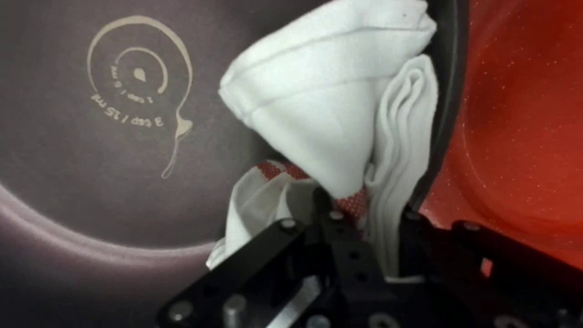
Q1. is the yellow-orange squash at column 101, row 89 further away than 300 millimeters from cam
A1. Not visible.

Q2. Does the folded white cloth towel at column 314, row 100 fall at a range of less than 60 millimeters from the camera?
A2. No.

